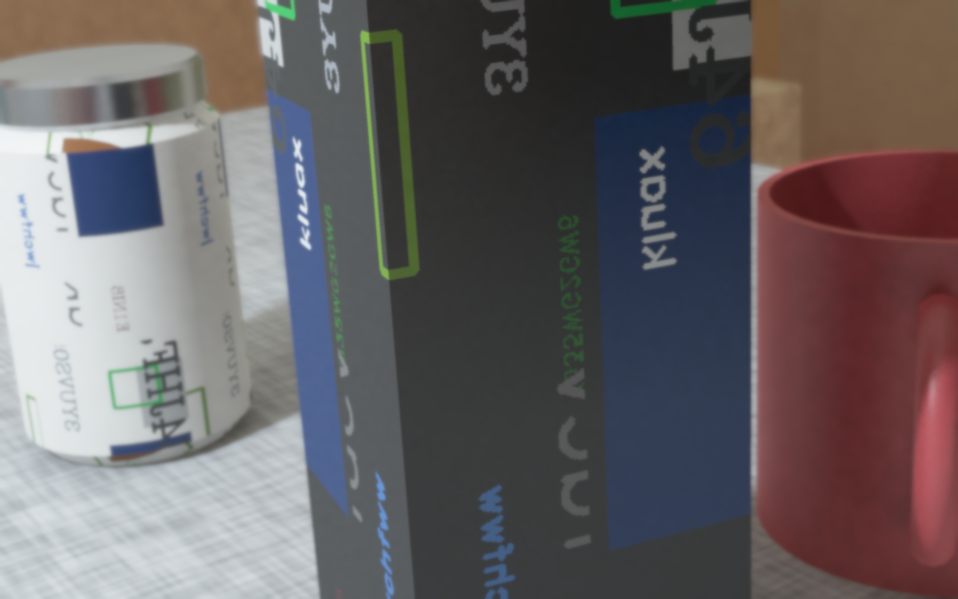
Is pixel x=947, y=107 further away from the camera than pixel x=680, y=586?
Yes.
how far away is the mug located at x=861, y=367 from the camera in this shot
No need to be exact.
Approx. 34 cm.
Pixel x=36, y=350 and pixel x=540, y=16: which one is nearer to the camera?
Pixel x=540, y=16.
Of the two, the jar located at x=119, y=254 and pixel x=646, y=373, which one is farther back?
The jar located at x=119, y=254.
camera to pixel x=352, y=126 distance pls
No need to be exact.
Approx. 25 cm.
